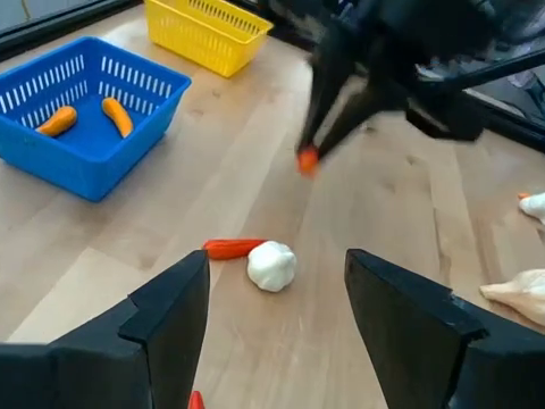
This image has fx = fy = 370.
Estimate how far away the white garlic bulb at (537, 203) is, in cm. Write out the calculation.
Physical span ≈ 3.4 cm
Endpoints: (531, 216), (543, 192)
Span in the image = √((543 - 531)² + (216 - 192)²) = 27 px
Depth = focal length · physical span / span in the image = 370 · 3.4 / 27 = 46.6 cm
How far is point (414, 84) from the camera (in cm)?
25.5
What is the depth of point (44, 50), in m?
0.41
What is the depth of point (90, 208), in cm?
28.3
